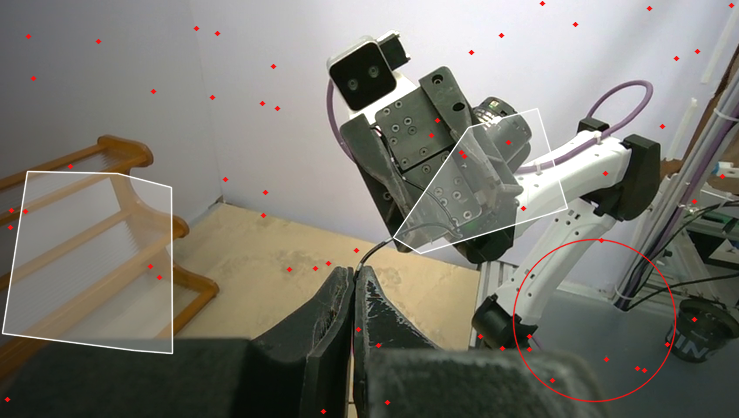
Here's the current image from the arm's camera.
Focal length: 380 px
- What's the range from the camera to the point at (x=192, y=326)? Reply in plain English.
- The range from the camera to the point at (x=192, y=326) is 68.1 cm.
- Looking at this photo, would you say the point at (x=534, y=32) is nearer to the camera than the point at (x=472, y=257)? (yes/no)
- No.
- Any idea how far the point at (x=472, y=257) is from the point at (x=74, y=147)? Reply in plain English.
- In the real scene, the point at (x=472, y=257) and the point at (x=74, y=147) are separated by 69.2 cm, point to point.
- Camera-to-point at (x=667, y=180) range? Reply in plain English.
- The distance from the camera to the point at (x=667, y=180) is 66.2 cm.
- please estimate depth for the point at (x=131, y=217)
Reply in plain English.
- From the lens, the point at (x=131, y=217) is about 70.2 cm away.
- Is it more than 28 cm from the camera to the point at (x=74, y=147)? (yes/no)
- Yes.
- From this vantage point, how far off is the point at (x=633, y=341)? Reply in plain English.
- From the viewpoint of this photo, the point at (x=633, y=341) is 72.1 cm away.
